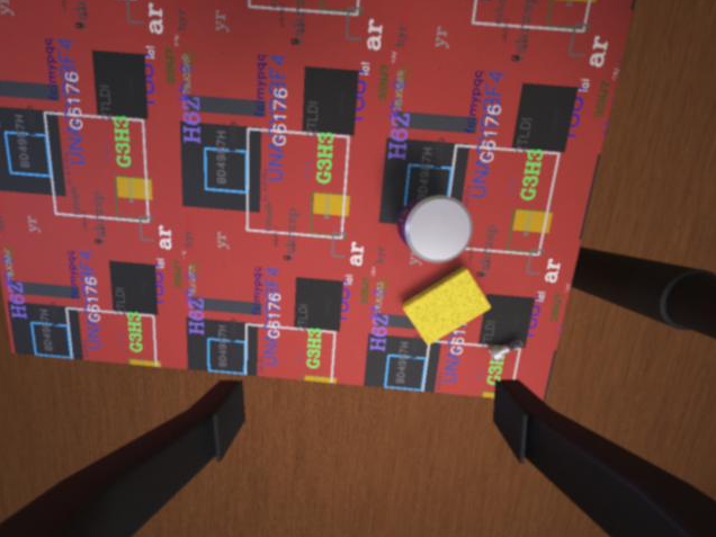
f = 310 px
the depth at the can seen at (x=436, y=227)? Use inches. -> 13.1
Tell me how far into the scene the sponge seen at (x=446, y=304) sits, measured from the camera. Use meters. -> 0.436
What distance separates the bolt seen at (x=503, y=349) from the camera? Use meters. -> 0.458
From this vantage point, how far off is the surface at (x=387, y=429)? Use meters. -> 1.310
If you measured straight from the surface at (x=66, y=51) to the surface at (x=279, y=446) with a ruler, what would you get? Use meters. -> 1.423
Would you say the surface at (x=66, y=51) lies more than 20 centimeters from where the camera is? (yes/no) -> yes
